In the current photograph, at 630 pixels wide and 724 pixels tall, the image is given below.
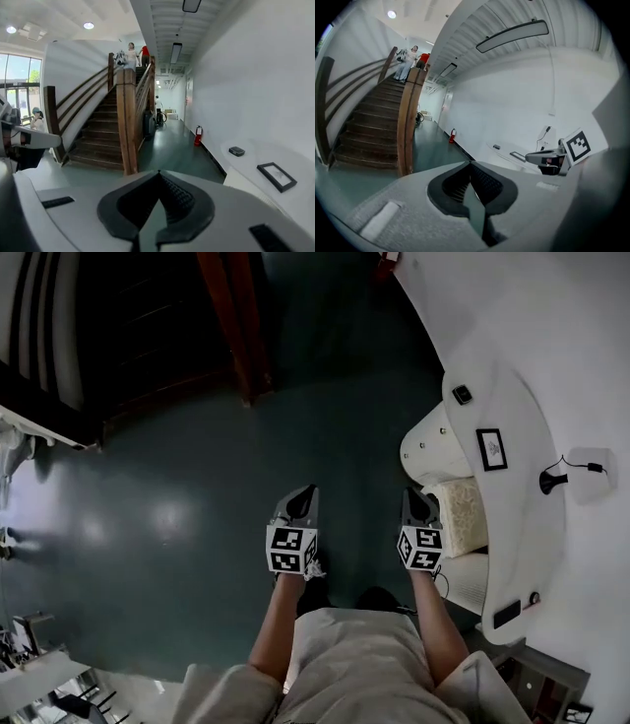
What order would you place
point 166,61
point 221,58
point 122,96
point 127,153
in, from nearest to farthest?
point 122,96 < point 127,153 < point 221,58 < point 166,61

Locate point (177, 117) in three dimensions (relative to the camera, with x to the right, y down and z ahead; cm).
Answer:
(103.6, -47.0, 496.6)

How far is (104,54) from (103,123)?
2434 millimetres

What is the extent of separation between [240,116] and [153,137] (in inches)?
83.90

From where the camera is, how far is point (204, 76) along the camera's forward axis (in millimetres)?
1944

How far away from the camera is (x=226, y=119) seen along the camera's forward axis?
118.0 cm

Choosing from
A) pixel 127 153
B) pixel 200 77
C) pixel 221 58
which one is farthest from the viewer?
pixel 200 77

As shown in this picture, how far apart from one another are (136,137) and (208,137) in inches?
57.83

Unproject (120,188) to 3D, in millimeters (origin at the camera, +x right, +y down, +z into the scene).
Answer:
(-30, 49, 67)

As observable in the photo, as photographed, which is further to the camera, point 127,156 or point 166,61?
point 166,61

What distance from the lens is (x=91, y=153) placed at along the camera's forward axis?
57.76 inches

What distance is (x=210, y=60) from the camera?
1.567 metres

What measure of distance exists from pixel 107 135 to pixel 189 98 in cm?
291.2

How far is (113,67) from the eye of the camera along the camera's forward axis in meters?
2.883

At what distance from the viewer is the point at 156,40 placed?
6.955ft

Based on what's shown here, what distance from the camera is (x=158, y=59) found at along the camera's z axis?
335.4 cm

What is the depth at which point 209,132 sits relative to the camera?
1.745 metres

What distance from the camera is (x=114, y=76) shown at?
10.334 ft

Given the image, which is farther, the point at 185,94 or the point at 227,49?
the point at 185,94

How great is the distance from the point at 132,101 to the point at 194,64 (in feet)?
9.251

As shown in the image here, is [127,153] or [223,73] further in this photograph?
[223,73]

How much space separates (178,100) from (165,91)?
80.9cm

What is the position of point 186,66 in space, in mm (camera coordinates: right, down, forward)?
(1228, -2548, 3577)
